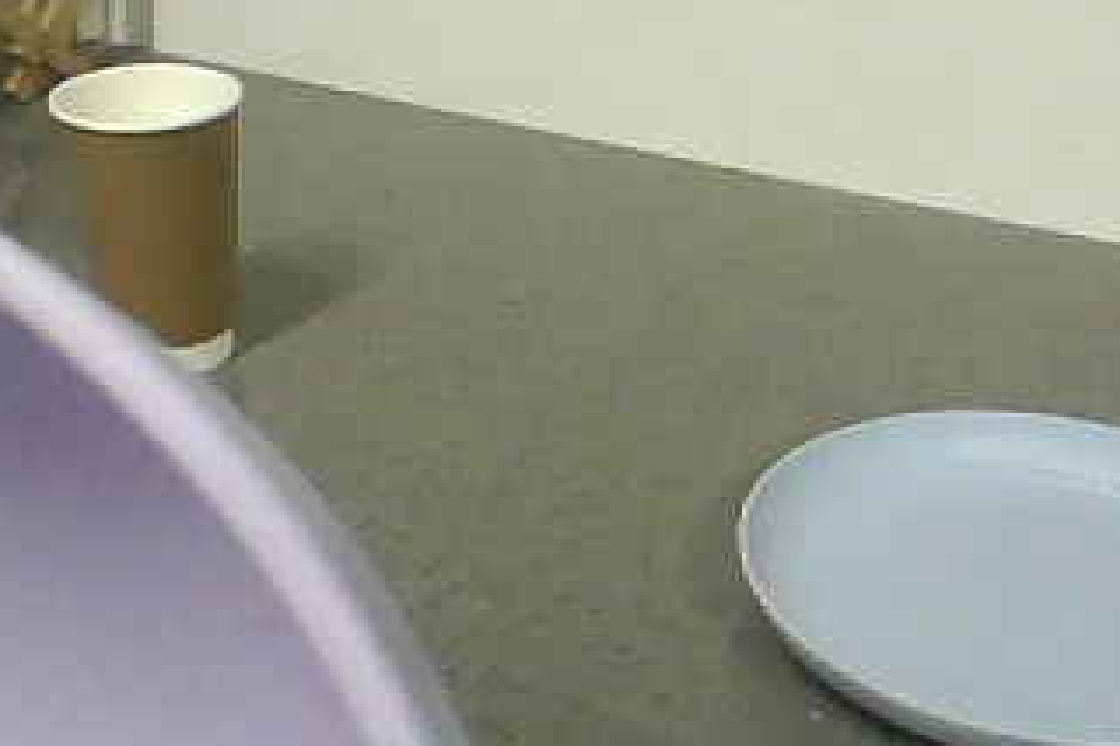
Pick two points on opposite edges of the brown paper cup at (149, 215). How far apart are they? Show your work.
Real size ~ 7.0 cm
Edge pixels: (87, 215), (237, 217)
Size in pixels = sqrt((237 - 87)**2 + (217 - 215)**2) = 150 px
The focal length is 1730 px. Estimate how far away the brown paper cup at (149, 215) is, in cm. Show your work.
Depth = focal length * real size / size in pixels = 1730 * 7.0 / 150 = 80.7 cm
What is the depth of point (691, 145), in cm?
112.3
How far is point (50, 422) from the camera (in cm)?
13.7
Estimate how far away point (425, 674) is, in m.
0.100
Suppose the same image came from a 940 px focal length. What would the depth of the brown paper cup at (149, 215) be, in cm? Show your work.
Depth = focal length * real size / size in pixels = 940 * 7.0 / 150 = 43.9 cm
